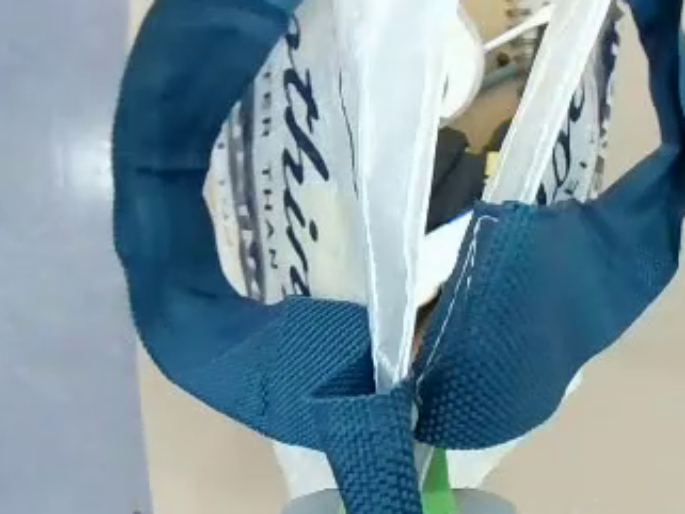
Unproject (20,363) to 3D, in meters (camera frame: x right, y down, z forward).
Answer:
(-0.771, 0.244, 1.718)

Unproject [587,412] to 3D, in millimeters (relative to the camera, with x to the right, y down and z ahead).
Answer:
(170, 108, 507)

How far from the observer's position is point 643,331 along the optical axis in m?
0.494

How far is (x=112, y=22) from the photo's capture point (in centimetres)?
156.9

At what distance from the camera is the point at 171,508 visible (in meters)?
0.563

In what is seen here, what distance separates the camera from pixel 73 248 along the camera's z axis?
5.411ft

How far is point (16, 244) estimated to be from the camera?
167.7cm

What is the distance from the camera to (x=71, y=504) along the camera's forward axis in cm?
174.9

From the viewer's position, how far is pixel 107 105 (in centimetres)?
159.1

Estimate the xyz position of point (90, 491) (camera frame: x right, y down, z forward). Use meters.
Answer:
(-0.616, 0.553, 1.732)

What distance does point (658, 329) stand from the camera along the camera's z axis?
492 mm

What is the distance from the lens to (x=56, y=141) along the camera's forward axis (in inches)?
63.98

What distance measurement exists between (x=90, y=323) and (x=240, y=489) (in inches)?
47.89
